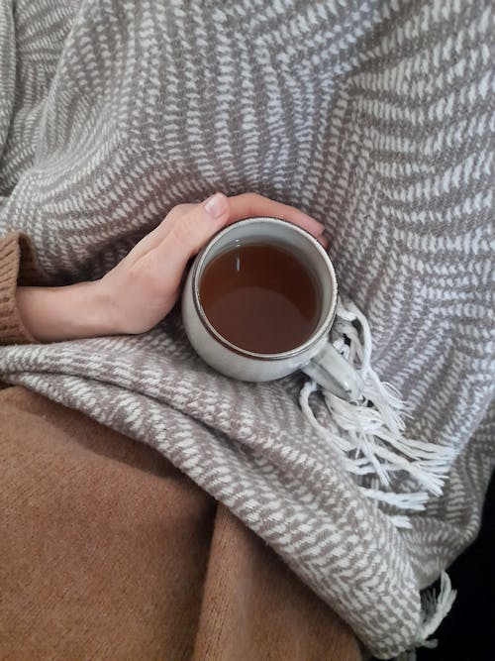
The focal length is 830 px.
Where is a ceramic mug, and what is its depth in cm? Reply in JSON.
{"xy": [283, 362], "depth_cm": 45.5}
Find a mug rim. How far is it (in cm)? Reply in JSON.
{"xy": [247, 352], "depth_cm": 45.5}
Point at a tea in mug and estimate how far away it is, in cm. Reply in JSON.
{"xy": [260, 297], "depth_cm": 51.9}
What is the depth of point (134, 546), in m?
0.45
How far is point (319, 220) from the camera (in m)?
0.52
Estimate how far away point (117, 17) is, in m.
0.47
